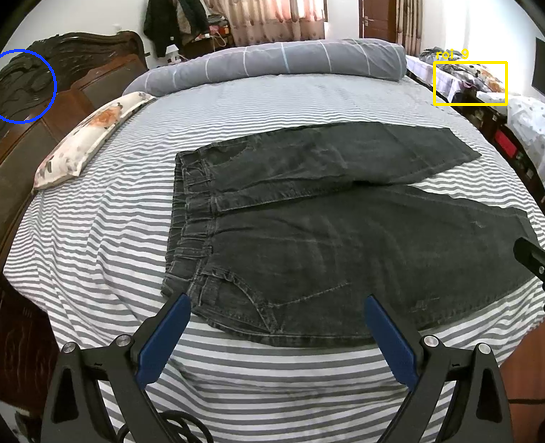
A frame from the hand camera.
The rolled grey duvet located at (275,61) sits 829 millimeters from the camera.
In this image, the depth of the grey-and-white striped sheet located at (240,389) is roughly 196 millimeters.
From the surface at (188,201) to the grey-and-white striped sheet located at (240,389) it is 290 millimeters.
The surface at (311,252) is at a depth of 272 millimeters.
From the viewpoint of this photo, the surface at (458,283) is 224 millimeters away.
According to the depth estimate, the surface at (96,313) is 236 millimeters from the camera.
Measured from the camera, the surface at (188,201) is 350 millimeters away.
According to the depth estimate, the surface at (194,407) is 175 millimeters from the camera.
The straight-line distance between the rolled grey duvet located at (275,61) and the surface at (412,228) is 953 millimeters.
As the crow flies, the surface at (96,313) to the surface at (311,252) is 339 millimeters.
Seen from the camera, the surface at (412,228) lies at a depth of 282 millimeters.
